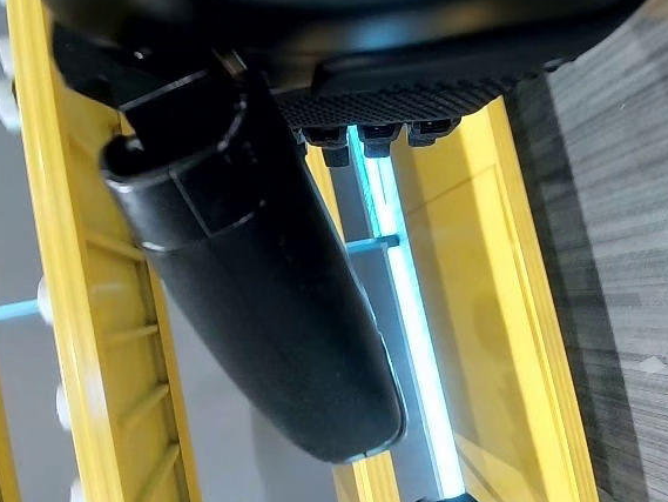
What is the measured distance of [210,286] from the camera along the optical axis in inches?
2.51

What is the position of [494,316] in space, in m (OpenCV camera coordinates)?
(0.372, 0.151, 0.804)

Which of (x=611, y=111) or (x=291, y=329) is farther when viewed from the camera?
(x=611, y=111)

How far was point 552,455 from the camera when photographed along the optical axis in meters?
0.691

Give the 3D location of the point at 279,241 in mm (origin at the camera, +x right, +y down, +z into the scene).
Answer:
(-9, -2, 61)

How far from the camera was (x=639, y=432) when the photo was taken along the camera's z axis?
0.721 m

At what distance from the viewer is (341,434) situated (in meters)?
0.086

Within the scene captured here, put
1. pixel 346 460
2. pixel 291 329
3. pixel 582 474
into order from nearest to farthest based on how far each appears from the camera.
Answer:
pixel 291 329, pixel 346 460, pixel 582 474

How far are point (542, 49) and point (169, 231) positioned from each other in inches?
2.64

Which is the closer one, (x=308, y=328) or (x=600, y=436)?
(x=308, y=328)

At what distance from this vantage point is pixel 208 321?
0.069 metres

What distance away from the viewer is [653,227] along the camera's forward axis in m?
0.643

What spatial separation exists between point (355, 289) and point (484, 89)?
4.8 cm

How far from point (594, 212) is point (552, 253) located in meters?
0.152

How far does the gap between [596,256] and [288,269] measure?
2.999 feet

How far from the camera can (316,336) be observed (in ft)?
0.233

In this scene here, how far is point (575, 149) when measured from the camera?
774mm

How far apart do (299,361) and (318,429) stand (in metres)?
0.022

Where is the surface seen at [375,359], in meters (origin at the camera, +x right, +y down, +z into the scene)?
(0.010, 0.025, 0.081)

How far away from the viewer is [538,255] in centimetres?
70.6

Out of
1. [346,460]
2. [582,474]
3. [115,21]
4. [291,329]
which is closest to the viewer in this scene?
[115,21]

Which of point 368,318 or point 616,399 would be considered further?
point 616,399

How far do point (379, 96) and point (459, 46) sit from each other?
2.2 cm
